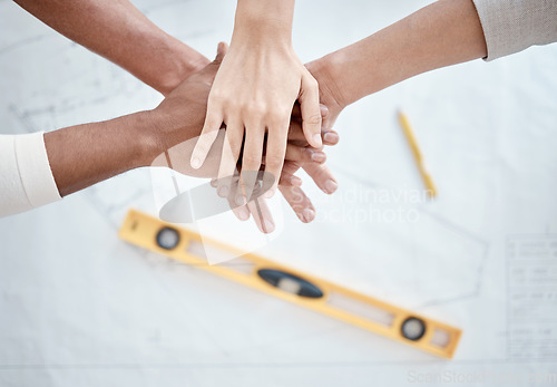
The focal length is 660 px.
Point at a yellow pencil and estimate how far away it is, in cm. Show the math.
Pixel: (417, 155)
Endpoints: (399, 110), (433, 196)
Size in the image = √((433 - 399)² + (196 - 110)²) = 92 px
Actual size ≈ 15.6 cm
Depth = focal length × actual size / size in the image = 660 × 15.6 / 92 = 111.9 cm
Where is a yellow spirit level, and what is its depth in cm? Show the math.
Pixel: (293, 287)
Endpoints: (123, 226), (457, 344)
Size in the image = √((457 - 123)² + (344 - 226)²) = 354 px
Actual size ≈ 58.5 cm
Depth = focal length × actual size / size in the image = 660 × 58.5 / 354 = 109.1 cm
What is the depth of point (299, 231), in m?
1.105
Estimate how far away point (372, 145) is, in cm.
111.7
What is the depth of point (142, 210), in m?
1.111
